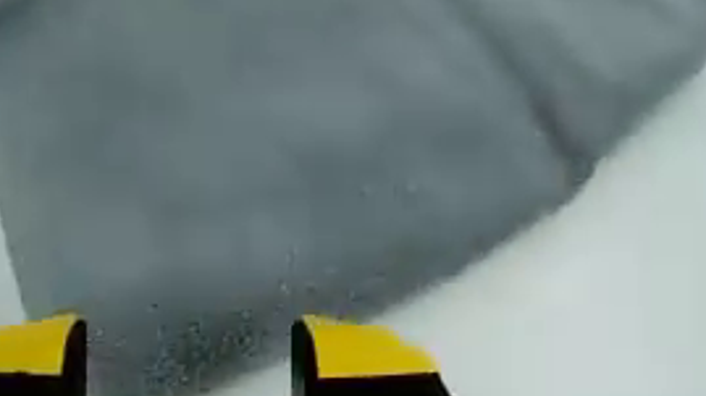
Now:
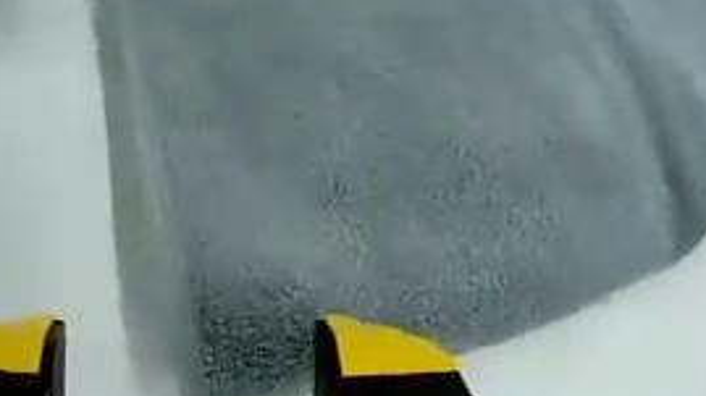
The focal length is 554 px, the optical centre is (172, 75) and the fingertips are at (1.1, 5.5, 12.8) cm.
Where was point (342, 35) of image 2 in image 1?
[180, 69]
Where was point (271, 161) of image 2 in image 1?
[136, 193]
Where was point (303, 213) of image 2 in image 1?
[171, 233]
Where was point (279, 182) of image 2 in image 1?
[146, 210]
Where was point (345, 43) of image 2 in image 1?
[184, 75]
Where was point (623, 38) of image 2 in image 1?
[466, 1]
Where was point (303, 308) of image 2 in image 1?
[178, 318]
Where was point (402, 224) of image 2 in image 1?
[268, 225]
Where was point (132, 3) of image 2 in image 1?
out of view
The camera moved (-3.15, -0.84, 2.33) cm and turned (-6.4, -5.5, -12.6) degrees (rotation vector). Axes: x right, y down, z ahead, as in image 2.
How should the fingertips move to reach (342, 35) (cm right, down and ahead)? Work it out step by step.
Same point in image 1: (180, 69)
Lens distortion: small
With the camera's turn undone = (180, 69) rotated by (6.4, 5.5, 12.6) degrees = (241, 15)
Disparity in x = 241 − 342 = -101 px
Pixels from centre = 241 − 172 = 69 px
Depth = (focal length × move right − pixels from centre × move ahead) ÷ disparity = (554 × (-3.15) − 69 × 2.33) ÷ (-101) = (-1745.1 − 160.77) ÷ (-101) = -1905.87 ÷ (-101) = 18.9 cm
Right of the camera ≈ 6.0 cm
Down from the camera ≈ -1.4 cm
From the fingertips = (right, down, depth) − fingertips = (6.0, -1.4, 18.9) − (1.1, 5.5, 12.8) = (4.9, -6.9, 6.1) cm
Would the fingertips close on that exact spot? no
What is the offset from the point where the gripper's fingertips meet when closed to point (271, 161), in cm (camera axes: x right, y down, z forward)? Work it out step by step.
Same point in image 1: (136, 193)
Lens distortion: small
With the camera's turn undone = (136, 193) rotated by (6.4, 5.5, 12.6) degrees = (171, 125)
Disparity in x = 171 − 271 = -100 px
Pixels from centre = 171 − 172 = -1 px
Depth = (focal length × move right − pixels from centre × move ahead) ÷ disparity = (554 × (-3.15) − (-1) × 2.33) ÷ (-100) = (-1745.1 − (-2.33)) ÷ (-100) = -1742.77 ÷ (-100) = 17.4 cm
Right of the camera = (x − centre x) × depth ÷ focal length = (271 − 172) × 17.4 ÷ 554 = 3.1 cm
Down from the camera = (y − centre y) × depth ÷ focal length = (161 − 75) × 17.4 ÷ 554 = 2.7 cm
From the fingertips = (right, down, depth) − fingertips = (3.1, 2.7, 17.4) − (1.1, 5.5, 12.8) = (2.0, -2.8, 4.6) cm
Would the fingertips close on that exact spot? no
